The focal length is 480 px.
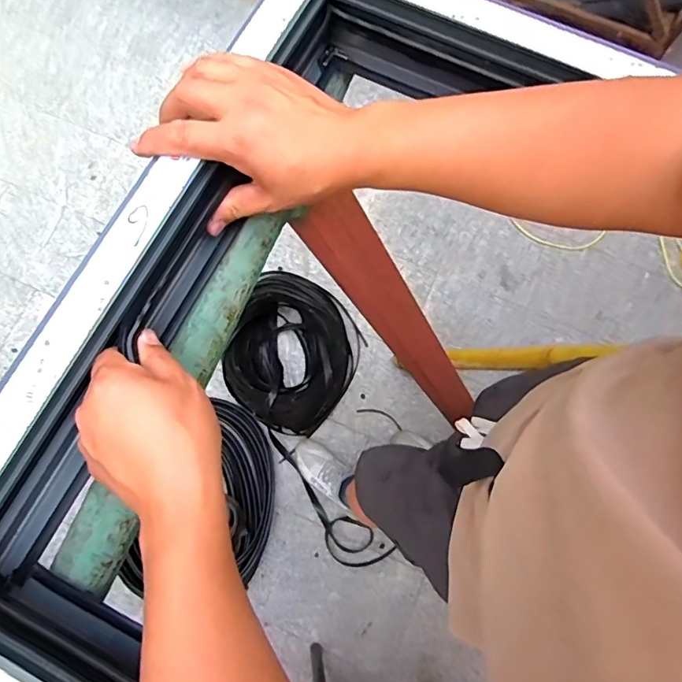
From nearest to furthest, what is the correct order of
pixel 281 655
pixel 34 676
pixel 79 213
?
pixel 34 676
pixel 281 655
pixel 79 213

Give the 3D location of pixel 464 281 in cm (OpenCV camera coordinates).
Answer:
(40.7, -19.6, 159.6)

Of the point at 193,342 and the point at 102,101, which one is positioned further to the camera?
the point at 102,101

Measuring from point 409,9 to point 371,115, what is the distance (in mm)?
132

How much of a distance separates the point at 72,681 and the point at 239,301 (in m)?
0.302

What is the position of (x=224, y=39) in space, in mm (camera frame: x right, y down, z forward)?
(-433, -1119, 1789)

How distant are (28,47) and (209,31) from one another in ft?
2.170

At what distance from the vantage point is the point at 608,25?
1597mm

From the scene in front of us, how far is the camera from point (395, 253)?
1588 millimetres

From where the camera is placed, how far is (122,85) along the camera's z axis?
5.679 feet

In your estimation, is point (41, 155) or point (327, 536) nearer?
point (327, 536)

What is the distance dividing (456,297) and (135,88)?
137.5 centimetres

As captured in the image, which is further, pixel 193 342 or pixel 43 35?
pixel 43 35

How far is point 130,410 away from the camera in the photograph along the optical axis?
1.020 ft

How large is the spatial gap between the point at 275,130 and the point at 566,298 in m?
1.455

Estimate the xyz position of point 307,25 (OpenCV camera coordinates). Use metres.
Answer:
(-0.032, -0.303, 0.465)

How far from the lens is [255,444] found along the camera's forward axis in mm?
1391

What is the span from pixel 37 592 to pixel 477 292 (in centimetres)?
144.8

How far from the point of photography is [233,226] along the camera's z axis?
442 mm

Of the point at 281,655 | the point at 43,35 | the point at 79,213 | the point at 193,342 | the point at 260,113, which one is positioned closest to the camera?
the point at 260,113

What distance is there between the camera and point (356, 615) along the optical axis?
1313mm

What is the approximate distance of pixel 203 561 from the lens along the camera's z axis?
276mm

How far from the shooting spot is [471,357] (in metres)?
1.185
